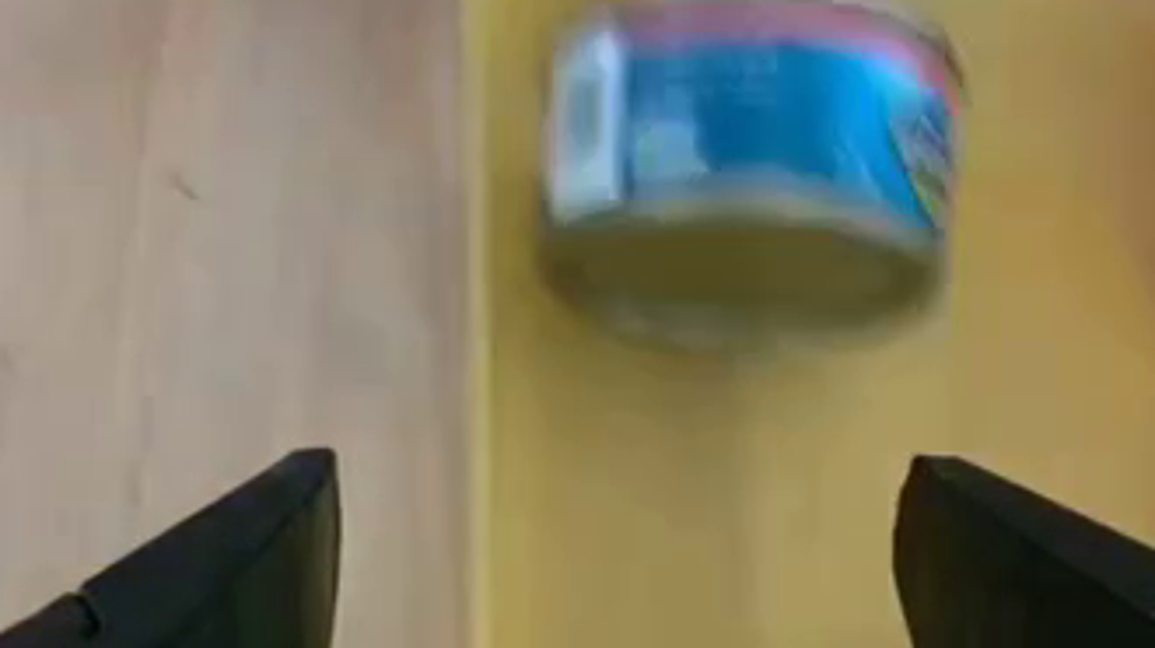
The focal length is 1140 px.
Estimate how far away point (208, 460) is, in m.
0.242
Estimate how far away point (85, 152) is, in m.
0.264
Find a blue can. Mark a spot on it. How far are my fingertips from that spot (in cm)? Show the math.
Where the fingertips would meet: pixel (614, 494), depth ≈ 10.9 cm
Blue can: pixel (743, 162), depth ≈ 19.1 cm
Forward = object depth - fingertip depth = 19.1 - 10.9 = 8.2 cm
Right of the fingertips ≈ 3.0 cm
Down from the fingertips ≈ -4.2 cm
Total distance = √(forward² + right² + down²) = √(8.2² + 3.0² + (-4.2)²) = 9.7 cm
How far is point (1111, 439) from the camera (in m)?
0.263
